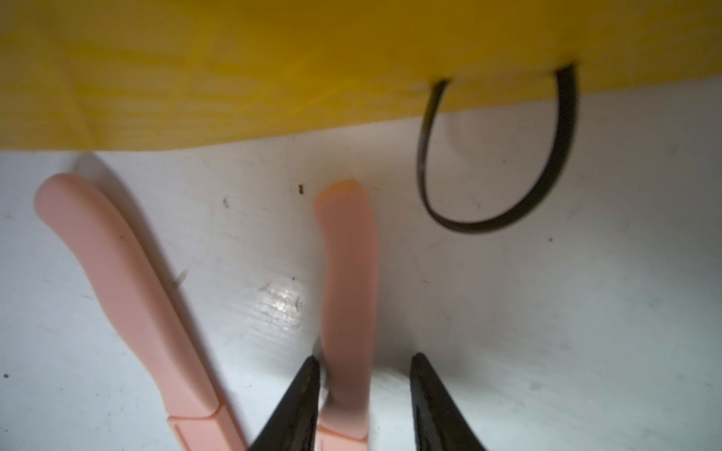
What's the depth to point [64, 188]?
2.9 inches
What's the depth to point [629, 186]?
3.1 inches
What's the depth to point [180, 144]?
2.8 inches
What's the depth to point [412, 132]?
3.0 inches
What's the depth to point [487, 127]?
3.0 inches
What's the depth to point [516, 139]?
3.0 inches
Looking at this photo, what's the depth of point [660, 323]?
3.5 inches
